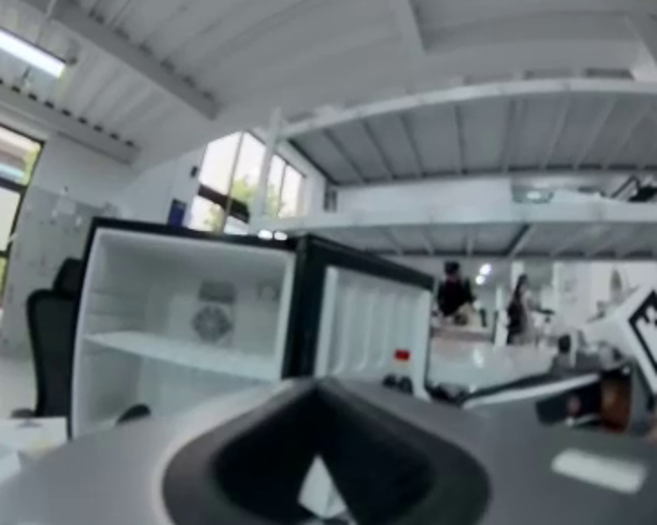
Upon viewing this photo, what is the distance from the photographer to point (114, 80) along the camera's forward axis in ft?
6.030

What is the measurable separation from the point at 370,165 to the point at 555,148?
84.8 cm

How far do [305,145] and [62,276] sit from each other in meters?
1.198

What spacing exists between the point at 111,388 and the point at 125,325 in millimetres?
141

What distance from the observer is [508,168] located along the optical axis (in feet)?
3.718

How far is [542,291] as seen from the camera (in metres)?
4.070

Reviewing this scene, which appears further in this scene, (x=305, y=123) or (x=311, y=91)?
(x=311, y=91)

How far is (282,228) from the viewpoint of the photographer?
973 millimetres

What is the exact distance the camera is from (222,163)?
486.5 centimetres

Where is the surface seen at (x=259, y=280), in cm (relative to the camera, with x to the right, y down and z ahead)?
(-16.0, 4.3, 61.3)

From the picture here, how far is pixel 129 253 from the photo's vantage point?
493mm

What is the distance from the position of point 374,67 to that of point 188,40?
1.417m

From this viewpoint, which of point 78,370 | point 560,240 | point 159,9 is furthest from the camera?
point 159,9

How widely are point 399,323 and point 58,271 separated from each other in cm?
122.8

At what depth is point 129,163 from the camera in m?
3.182

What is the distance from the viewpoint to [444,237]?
38.46 inches

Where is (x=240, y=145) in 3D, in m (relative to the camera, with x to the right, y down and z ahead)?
(-1.830, -2.468, 5.231)

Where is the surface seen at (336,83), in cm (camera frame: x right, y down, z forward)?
(7.3, -132.2, 177.8)

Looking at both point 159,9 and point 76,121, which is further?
point 76,121

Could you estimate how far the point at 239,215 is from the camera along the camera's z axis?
5.277m

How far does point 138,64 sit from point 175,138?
1.280 meters

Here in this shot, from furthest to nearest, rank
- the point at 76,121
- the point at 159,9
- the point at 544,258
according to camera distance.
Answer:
the point at 76,121 → the point at 159,9 → the point at 544,258

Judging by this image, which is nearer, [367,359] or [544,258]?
[367,359]
